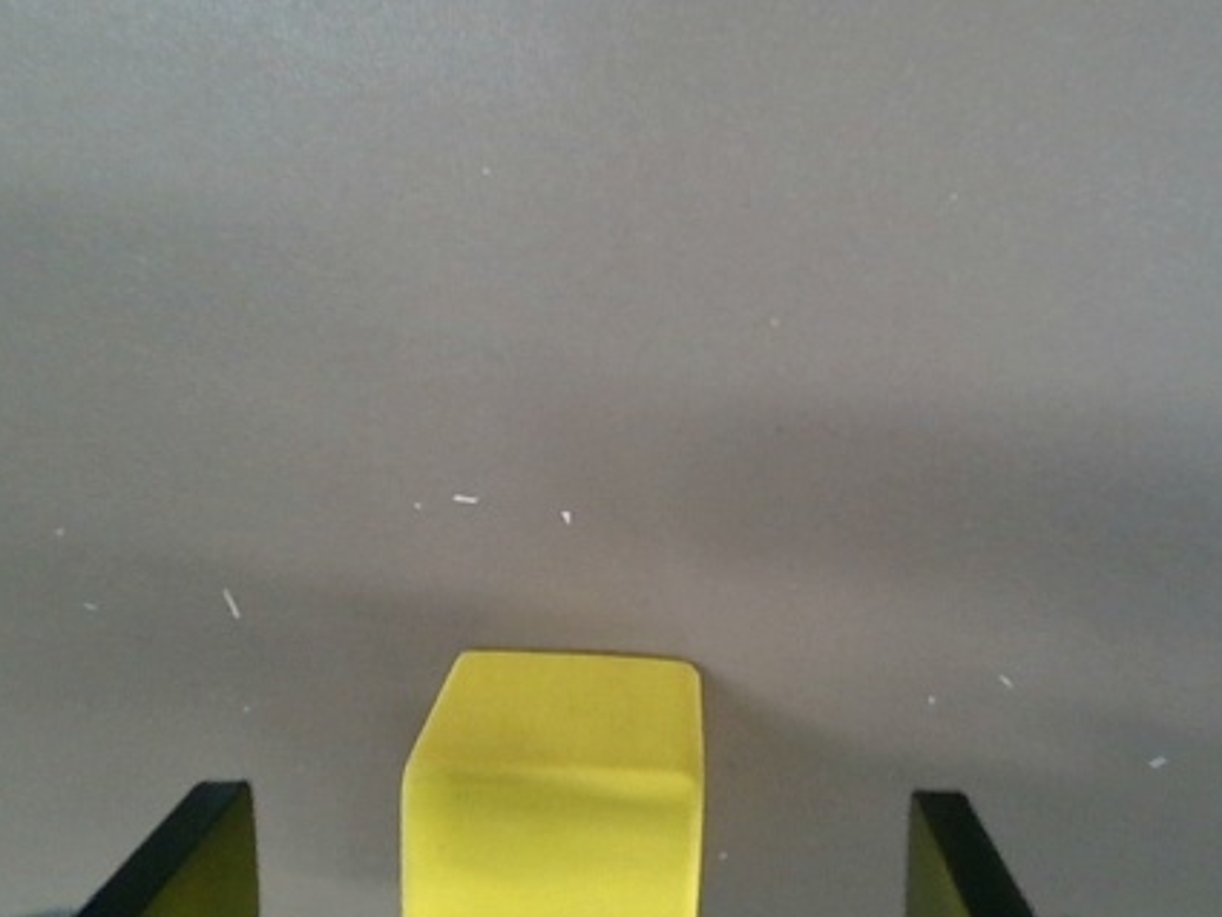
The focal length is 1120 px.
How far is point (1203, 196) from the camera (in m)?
0.195
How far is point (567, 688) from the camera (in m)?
0.192
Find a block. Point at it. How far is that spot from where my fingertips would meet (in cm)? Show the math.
Where the fingertips would meet: pixel (592, 818), depth ≈ 16.4 cm
Block: pixel (550, 837), depth ≈ 16.4 cm
Forward = object depth - fingertip depth = 16.4 - 16.4 = 0.0 cm
Right of the fingertips ≈ -0.6 cm
Down from the fingertips ≈ 0.3 cm
Total distance = √(forward² + right² + down²) = √(0.0² + (-0.6)² + 0.3²) = 0.7 cm
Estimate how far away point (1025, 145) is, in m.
0.195
